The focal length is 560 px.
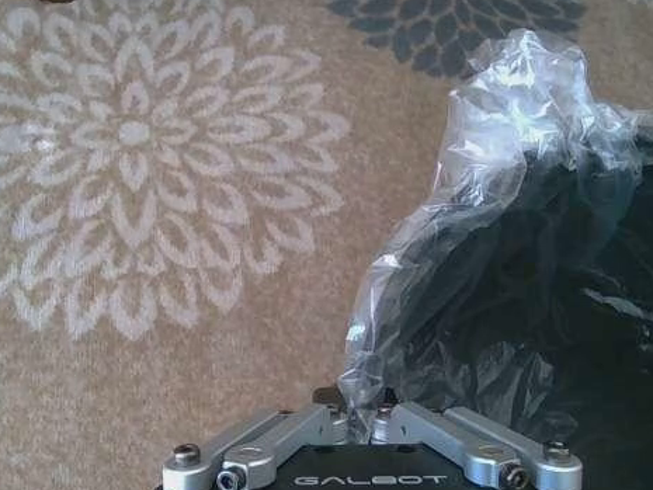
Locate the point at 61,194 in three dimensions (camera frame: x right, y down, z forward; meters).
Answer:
(-0.260, -0.049, 0.541)

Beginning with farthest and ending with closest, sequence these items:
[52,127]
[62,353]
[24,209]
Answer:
1. [52,127]
2. [24,209]
3. [62,353]

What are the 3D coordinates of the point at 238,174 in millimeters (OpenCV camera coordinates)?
(-92, -72, 578)

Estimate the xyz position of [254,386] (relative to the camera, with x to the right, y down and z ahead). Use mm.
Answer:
(-64, 126, 487)

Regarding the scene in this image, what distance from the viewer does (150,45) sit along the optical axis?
63.5cm

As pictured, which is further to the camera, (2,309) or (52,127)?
(52,127)

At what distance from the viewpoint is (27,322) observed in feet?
1.585

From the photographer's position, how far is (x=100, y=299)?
0.501 metres

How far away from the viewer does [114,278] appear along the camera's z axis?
511 mm

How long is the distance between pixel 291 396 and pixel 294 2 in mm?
482

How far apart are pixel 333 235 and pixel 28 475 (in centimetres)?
34.0

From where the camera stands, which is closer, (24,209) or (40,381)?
(40,381)

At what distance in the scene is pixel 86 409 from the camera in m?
0.459

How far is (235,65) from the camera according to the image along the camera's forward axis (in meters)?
0.639

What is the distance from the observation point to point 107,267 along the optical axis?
515mm

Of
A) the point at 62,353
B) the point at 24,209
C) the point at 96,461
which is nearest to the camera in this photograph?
the point at 96,461

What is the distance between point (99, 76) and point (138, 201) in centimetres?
16.4

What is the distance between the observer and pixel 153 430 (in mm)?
459

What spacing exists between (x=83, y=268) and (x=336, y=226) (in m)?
0.246

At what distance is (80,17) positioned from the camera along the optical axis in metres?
0.638

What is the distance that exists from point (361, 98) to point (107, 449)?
1.471 feet

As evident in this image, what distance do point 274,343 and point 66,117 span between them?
1.063ft

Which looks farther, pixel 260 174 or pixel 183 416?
pixel 260 174
